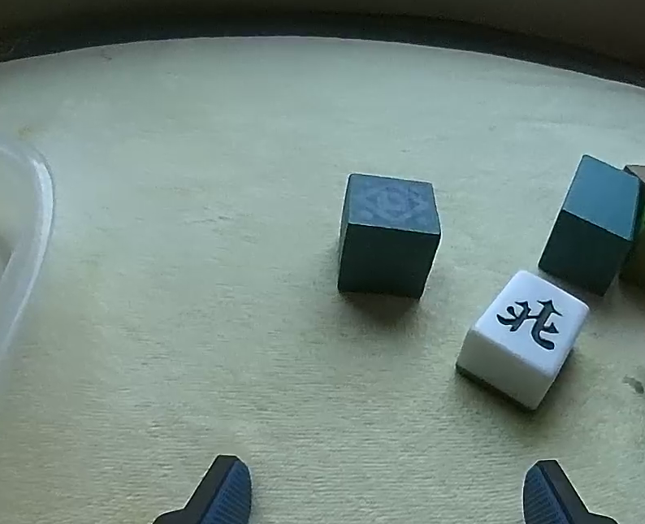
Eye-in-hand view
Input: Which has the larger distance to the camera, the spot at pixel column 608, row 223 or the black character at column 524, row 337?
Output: the spot at pixel column 608, row 223
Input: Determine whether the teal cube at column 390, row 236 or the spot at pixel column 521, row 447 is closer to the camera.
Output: the spot at pixel column 521, row 447
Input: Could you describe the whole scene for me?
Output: Two dark blue-green blocks and a white tile marked with a black character sit on a pale, cream-coloured surface, with another block partly cut off at the right edge. A curved, translucent rim peeks in from the left. Two dark gripper fingertips reach in from the bottom.
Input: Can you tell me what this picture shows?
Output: It shows a few small blocks, including a white tile with a black character on it, on a pale surface in front of a gripper's two fingertips.
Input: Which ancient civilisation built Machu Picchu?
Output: The Inca
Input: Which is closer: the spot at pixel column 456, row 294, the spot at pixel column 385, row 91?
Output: the spot at pixel column 456, row 294
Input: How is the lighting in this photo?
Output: The light is soft and rather dim, leaving the sides of the blocks facing the camera in shadow.
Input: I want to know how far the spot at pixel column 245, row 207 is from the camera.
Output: 211 millimetres
